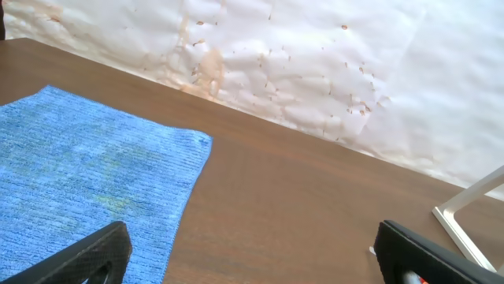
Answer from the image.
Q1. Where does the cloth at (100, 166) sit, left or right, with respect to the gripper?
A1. left

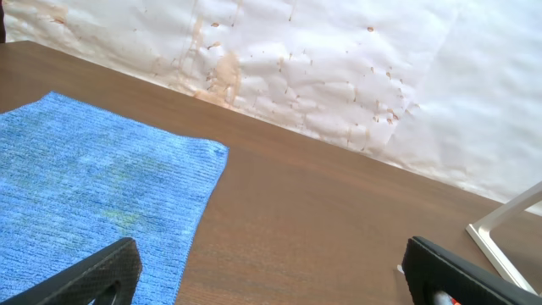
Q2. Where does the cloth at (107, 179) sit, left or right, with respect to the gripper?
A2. left

